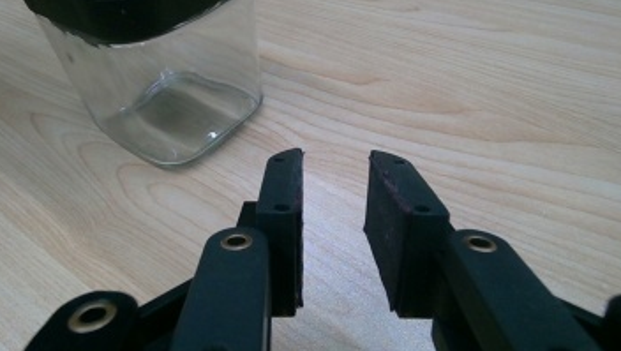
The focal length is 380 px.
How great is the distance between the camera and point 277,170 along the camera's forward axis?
9.3 cm

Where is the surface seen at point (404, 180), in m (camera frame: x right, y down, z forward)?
(0.021, 0.001, 0.087)

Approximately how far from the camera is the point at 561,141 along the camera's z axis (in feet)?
0.611

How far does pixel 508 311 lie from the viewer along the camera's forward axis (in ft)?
0.179

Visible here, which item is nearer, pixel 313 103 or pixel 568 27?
pixel 313 103

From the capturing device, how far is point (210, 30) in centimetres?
14.5

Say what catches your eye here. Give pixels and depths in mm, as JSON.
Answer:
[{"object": "jar", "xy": [150, 71], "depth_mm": 138}]

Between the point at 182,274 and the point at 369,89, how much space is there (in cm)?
14.0

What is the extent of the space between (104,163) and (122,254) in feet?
0.184

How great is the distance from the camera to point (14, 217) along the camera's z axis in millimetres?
161

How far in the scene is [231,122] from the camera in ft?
0.625

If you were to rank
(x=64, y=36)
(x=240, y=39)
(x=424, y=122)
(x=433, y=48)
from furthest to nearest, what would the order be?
(x=433, y=48)
(x=424, y=122)
(x=240, y=39)
(x=64, y=36)

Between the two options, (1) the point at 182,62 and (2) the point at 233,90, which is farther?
(2) the point at 233,90

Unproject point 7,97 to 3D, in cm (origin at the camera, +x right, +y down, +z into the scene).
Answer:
(-17.7, -4.6, 21.9)

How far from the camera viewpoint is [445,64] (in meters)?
0.233

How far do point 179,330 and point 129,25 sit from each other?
10.3 centimetres

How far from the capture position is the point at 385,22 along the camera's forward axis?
26.9 centimetres

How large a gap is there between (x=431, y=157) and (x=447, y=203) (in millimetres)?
27
